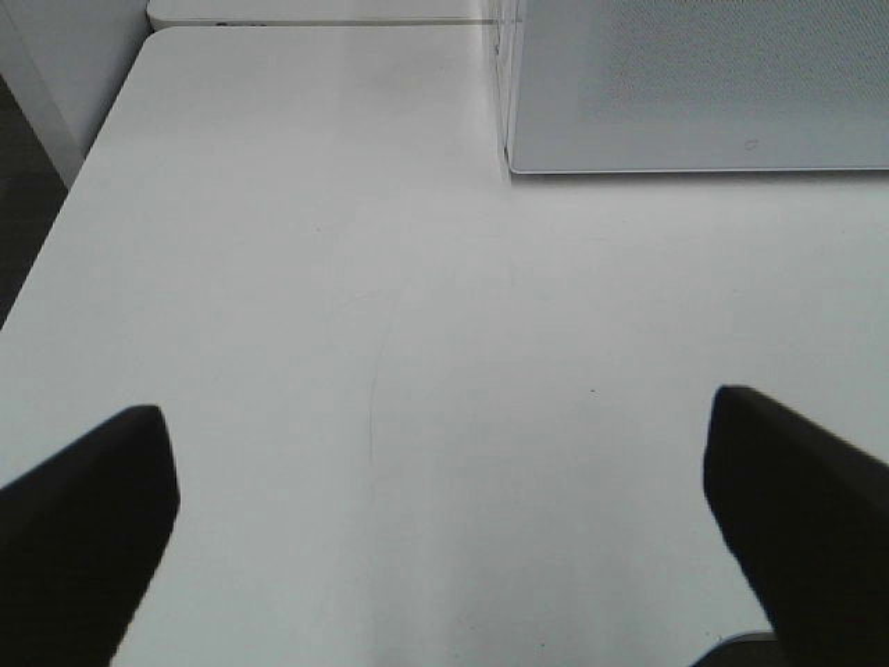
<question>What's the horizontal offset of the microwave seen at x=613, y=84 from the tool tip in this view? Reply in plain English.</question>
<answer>The left-right offset of the microwave seen at x=613, y=84 with respect to the end effector is 12.2 cm right.</answer>
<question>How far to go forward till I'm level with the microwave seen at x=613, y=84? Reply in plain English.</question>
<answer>In the gripper's forward direction, the gap from the tips to the microwave seen at x=613, y=84 measures 38.9 cm.</answer>
